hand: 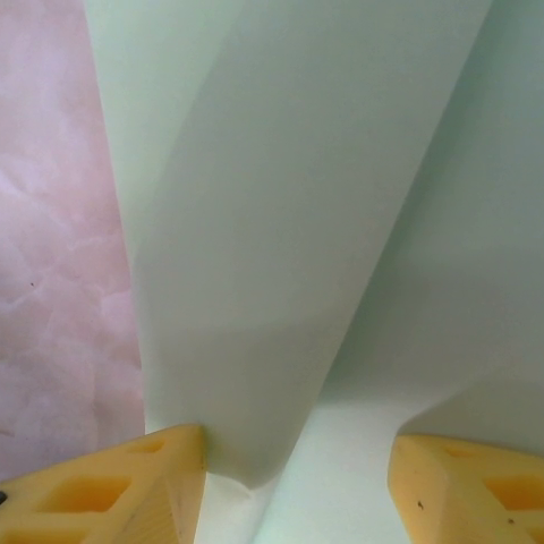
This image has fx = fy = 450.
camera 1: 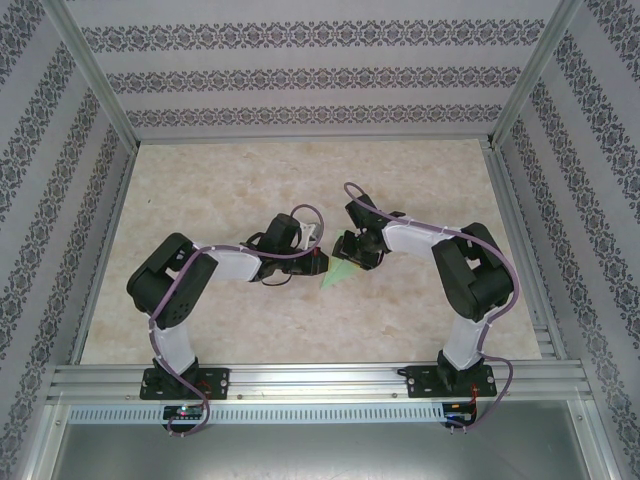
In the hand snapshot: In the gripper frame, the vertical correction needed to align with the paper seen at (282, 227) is 4.5 cm up.
